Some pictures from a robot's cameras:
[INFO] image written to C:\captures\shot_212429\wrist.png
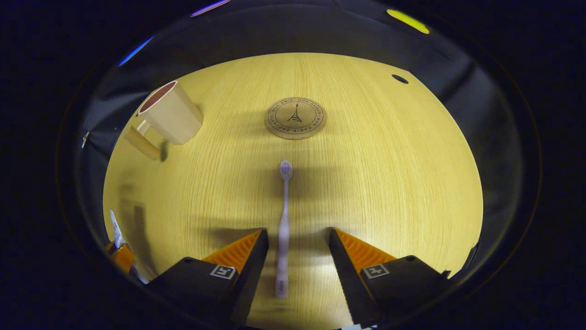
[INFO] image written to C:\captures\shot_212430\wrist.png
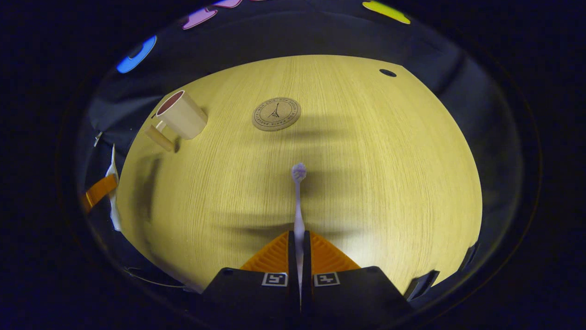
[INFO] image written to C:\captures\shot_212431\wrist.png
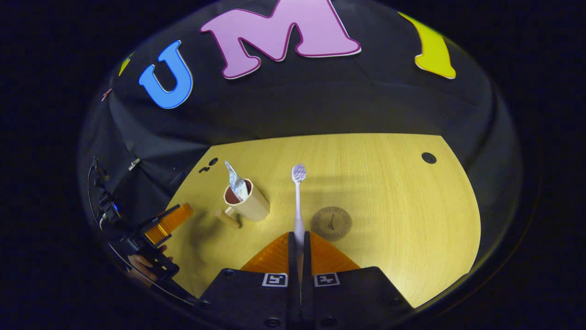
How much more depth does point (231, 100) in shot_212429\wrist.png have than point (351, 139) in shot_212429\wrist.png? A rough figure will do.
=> 52 millimetres
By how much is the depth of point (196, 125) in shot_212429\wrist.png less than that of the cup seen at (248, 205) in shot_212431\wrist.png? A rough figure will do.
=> 90 millimetres
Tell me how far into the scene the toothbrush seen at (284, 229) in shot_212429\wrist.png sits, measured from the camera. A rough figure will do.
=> 141 millimetres
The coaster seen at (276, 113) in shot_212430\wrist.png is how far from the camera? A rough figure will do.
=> 257 millimetres
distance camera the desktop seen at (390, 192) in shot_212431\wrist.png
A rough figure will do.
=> 300 millimetres
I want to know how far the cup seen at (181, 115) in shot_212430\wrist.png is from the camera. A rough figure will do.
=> 202 millimetres
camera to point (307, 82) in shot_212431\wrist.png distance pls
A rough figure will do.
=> 345 millimetres
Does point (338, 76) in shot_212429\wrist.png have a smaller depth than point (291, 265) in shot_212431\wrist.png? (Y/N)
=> N
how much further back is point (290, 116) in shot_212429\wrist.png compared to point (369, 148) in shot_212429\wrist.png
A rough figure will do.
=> 29 millimetres
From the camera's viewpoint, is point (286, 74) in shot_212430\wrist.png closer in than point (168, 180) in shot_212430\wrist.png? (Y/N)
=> N
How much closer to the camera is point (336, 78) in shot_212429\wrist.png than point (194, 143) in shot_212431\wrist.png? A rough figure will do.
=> 397 millimetres
